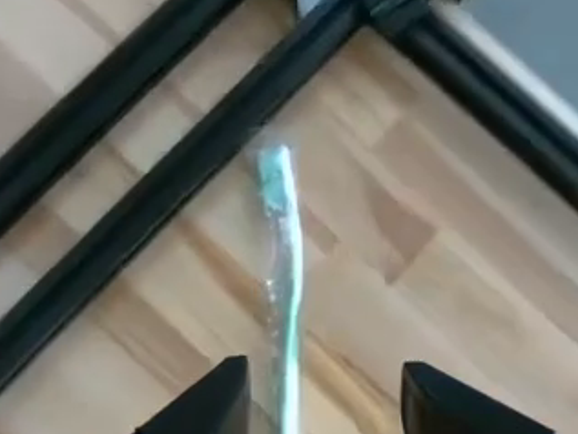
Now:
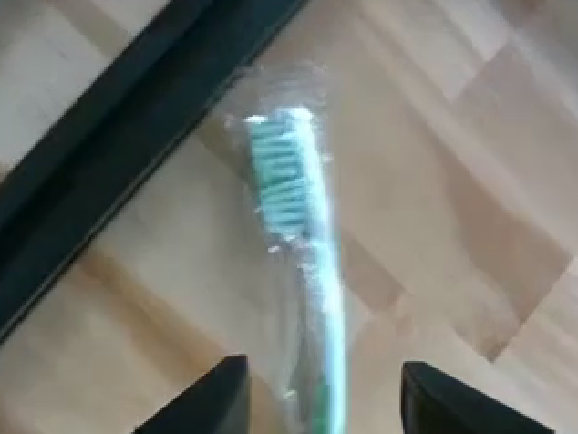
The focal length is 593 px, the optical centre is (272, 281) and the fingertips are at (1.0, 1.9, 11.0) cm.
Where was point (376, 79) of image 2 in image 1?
[327, 133]
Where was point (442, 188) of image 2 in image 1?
[361, 189]
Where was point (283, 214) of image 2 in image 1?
[273, 196]
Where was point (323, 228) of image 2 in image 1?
[293, 203]
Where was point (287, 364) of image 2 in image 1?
[272, 271]
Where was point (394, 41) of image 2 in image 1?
[338, 116]
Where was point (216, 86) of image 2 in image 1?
[243, 137]
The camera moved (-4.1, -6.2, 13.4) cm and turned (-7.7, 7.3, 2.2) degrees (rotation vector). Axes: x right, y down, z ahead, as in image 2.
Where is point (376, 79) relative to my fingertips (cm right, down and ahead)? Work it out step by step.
In image 1: (327, 133)
Lens distortion: small
With the camera's turn undone = (327, 133) rotated by (7.7, -7.3, -2.2) degrees = (244, 45)
Disparity in x = 244 - 376 = -132 px
Pixels from centre = 244 - 272 = -28 px
Depth = (focal length * move right - pixels from centre * move ahead) / disparity = (593 * (-4.1) - (-28) * 13.4) / (-132) = (-2431.3 - (-375.2)) / (-132) = -2056.1 / (-132) = 15.6 cm
Right of the camera = (x - centre x) * depth / focal length = (376 - 272) * 15.6 / 593 = 2.7 cm
Down from the camera = (y - centre y) * depth / focal length = (79 - 281) * 15.6 / 593 = -5.3 cm
From the fingertips = (right, down, depth) - fingertips = (2.7, -5.3, 15.6) - (1.0, 1.9, 11.0) = (1.7, -7.2, 4.6) cm
Between the fingers? no
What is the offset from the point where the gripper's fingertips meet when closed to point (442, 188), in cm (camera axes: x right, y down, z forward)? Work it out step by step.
In image 1: (361, 189)
Lens distortion: small
With the camera's turn undone = (361, 189) rotated by (7.7, -7.3, -2.2) degrees = (281, 105)
Disparity in x = 281 - 442 = -161 px
Pixels from centre = 281 - 272 = 9 px
Depth = (focal length * move right - pixels from centre * move ahead) / disparity = (593 * (-4.1) - 9 * 13.4) / (-161) = (-2431.3 - 120.6) / (-161) = -2551.9 / (-161) = 15.9 cm
Right of the camera = (x - centre x) * depth / focal length = (442 - 272) * 15.9 / 593 = 4.6 cm
Down from the camera = (y - centre y) * depth / focal length = (188 - 281) * 15.9 / 593 = -2.5 cm
From the fingertips = (right, down, depth) - fingertips = (4.6, -2.5, 15.9) - (1.0, 1.9, 11.0) = (3.6, -4.4, 4.9) cm
Between the fingers? no
